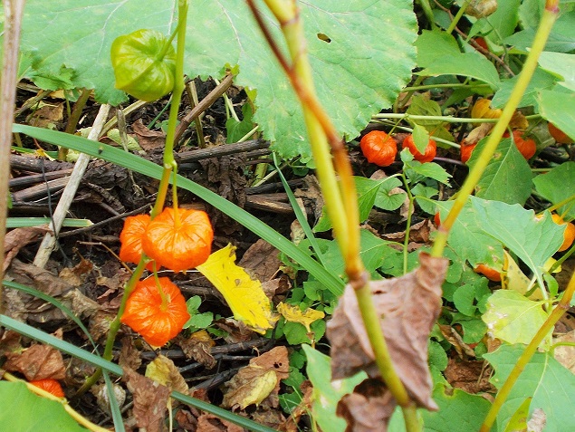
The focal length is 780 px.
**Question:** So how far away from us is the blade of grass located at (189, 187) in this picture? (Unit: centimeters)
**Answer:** 63.4 cm

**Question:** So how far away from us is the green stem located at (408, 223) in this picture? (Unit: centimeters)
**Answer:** 73.7 cm

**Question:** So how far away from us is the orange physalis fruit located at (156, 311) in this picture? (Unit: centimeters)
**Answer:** 58.4 cm

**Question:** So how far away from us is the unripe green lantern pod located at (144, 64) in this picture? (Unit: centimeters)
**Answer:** 46.7 cm

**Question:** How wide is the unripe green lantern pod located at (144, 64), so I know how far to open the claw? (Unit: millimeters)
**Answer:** 42 mm

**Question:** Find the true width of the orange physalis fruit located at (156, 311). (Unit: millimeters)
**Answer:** 48 mm

